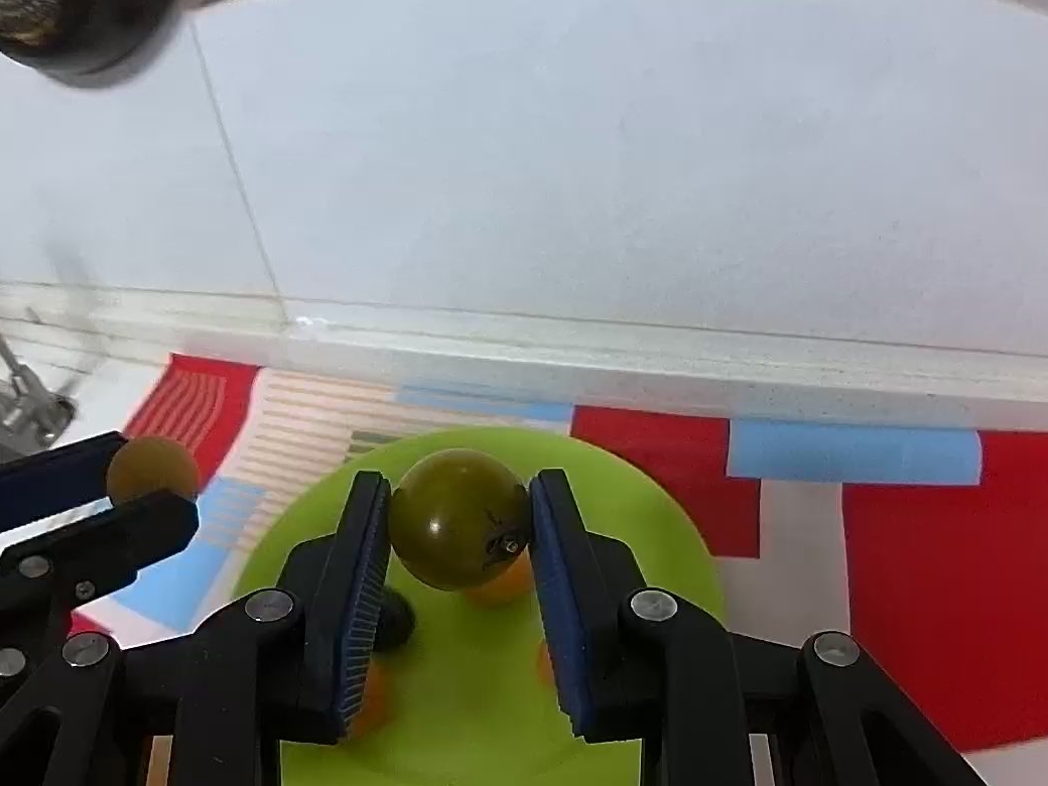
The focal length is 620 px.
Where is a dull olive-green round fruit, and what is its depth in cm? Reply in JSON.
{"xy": [457, 512], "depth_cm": 10.6}
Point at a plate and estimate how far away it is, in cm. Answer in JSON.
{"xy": [480, 776], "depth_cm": 19.2}
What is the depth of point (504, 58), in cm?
24.5
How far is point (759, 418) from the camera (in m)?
0.297
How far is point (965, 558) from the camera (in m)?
0.213
